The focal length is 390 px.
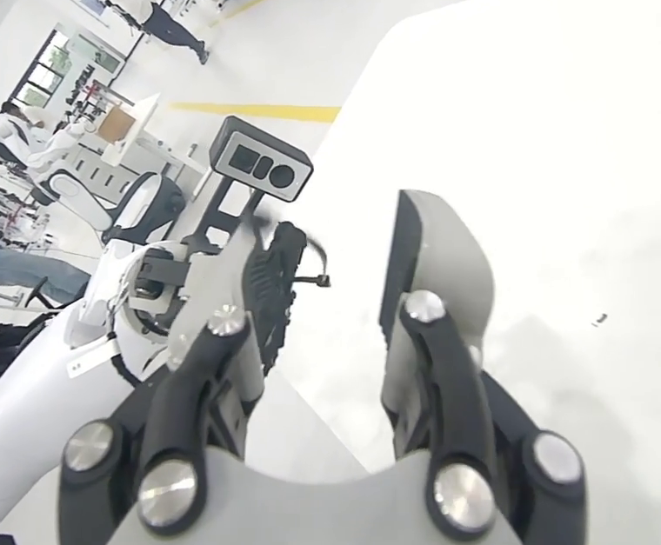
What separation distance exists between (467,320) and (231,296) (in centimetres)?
5.8

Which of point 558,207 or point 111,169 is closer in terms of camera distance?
point 558,207

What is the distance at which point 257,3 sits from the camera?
3.876m

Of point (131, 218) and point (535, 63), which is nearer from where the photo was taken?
point (535, 63)

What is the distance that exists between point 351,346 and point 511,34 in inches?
16.85

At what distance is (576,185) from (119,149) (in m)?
2.942

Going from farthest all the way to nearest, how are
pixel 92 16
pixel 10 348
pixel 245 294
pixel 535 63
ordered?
pixel 92 16 > pixel 10 348 > pixel 535 63 > pixel 245 294

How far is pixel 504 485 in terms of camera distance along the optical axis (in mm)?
70

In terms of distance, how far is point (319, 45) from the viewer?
2.459 metres

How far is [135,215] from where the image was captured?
2721 mm

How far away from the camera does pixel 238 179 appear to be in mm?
249

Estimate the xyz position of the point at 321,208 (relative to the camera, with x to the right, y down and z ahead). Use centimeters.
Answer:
(-1.5, -10.3, 58.9)

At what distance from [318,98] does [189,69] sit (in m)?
3.556

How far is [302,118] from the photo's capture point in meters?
2.228

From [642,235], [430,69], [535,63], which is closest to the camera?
[642,235]

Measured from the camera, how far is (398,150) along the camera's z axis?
1.695 ft

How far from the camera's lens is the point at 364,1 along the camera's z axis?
7.385 ft

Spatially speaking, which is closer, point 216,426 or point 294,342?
point 216,426

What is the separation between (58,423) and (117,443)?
298 millimetres

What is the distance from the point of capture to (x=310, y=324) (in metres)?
0.508

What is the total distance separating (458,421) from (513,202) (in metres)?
0.357

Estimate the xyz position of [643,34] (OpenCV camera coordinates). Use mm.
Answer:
(293, -225, 345)

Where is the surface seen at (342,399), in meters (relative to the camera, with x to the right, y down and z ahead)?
(0.011, 0.129, 0.432)
